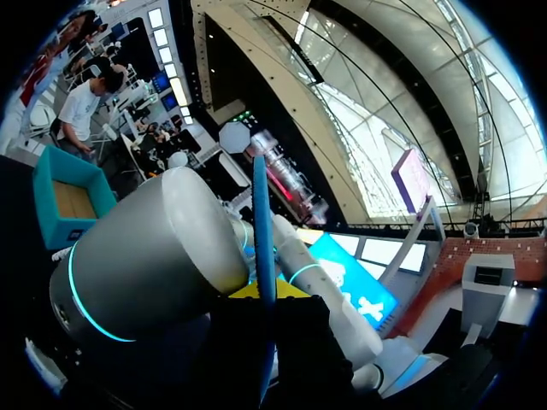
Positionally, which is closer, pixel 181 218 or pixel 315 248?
pixel 181 218

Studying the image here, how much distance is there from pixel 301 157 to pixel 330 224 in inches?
108.74

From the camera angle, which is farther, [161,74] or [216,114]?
[216,114]

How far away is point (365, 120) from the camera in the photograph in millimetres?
4251

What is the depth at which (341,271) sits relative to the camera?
4.816 ft

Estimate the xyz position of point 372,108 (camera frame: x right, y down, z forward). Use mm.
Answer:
(2779, -2788, 3900)

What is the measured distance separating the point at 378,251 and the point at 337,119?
13.222 feet

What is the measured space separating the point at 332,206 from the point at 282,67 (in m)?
5.346

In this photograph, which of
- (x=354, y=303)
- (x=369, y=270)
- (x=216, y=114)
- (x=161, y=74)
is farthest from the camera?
(x=216, y=114)

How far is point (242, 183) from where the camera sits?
21.436 feet

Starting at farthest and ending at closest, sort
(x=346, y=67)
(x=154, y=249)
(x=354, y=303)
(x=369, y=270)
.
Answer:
(x=346, y=67), (x=369, y=270), (x=354, y=303), (x=154, y=249)

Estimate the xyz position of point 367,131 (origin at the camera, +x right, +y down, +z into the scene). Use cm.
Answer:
(279.1, -225.1, 439.9)

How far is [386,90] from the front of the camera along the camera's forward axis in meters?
3.313

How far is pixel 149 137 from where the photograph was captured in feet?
6.840

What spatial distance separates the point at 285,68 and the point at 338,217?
5.721 meters

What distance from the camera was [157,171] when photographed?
1.968 m

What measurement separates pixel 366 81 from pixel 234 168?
530.6cm

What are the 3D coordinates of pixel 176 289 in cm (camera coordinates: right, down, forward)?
(-4.2, 3.5, 6.6)

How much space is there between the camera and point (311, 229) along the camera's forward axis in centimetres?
686.8

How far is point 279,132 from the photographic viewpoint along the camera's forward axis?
621.0 cm

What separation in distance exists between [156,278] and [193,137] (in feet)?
23.823

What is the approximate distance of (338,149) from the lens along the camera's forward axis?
5.503m

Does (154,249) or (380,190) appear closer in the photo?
(154,249)
